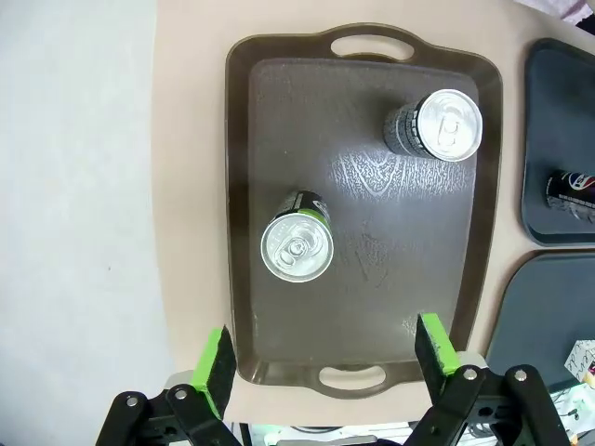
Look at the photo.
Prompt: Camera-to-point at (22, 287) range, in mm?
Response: 998

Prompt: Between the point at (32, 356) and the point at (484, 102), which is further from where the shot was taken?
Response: point at (32, 356)

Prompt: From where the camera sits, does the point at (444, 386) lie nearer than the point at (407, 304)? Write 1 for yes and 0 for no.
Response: 1

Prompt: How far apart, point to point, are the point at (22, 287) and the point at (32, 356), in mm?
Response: 375

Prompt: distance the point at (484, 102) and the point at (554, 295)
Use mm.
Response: 294

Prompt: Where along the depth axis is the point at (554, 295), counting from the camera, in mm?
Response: 387

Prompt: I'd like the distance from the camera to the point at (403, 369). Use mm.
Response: 405

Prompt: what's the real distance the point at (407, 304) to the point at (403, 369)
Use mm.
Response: 96

